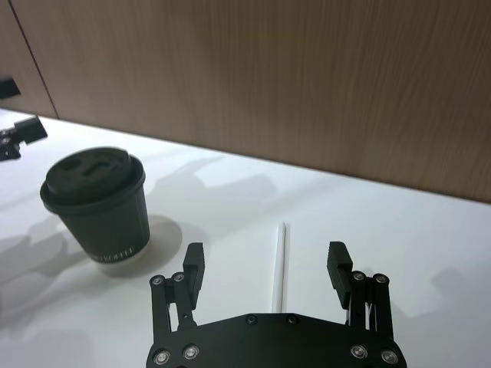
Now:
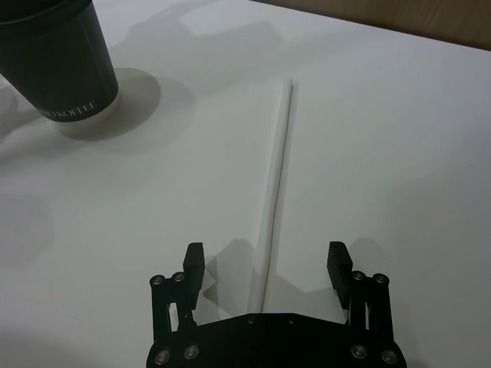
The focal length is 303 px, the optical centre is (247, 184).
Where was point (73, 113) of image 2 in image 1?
[116, 256]
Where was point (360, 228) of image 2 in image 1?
hidden
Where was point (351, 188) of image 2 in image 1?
[339, 316]
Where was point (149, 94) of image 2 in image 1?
[173, 237]
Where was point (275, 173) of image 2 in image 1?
[276, 305]
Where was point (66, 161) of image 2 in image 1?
[105, 297]
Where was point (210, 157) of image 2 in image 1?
[223, 291]
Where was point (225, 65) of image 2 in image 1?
[232, 211]
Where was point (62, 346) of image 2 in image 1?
out of view
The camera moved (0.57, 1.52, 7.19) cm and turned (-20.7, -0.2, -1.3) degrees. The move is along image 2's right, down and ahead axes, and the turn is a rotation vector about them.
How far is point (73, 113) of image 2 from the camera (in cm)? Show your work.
Same point in image 1: (116, 256)
Lens distortion: small
Without the rotation = (116, 256) rotated by (20.7, 0.2, 1.3) degrees = (119, 142)
Shift in x = 119 - 73 = 46 px
Pixels from centre = 119 - 247 = -128 px
Depth = (focal length * move right - pixels from centre * move ahead) / shift = (303 * 0.57 - (-128) * 7.19) / 46 = (172.71 - (-920.32)) / 46 = 1093.03 / 46 = 23.8 cm
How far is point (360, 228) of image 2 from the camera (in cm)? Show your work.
Same point in image 1: hidden, so can't triangulate
Depth ≈ 20.2 cm
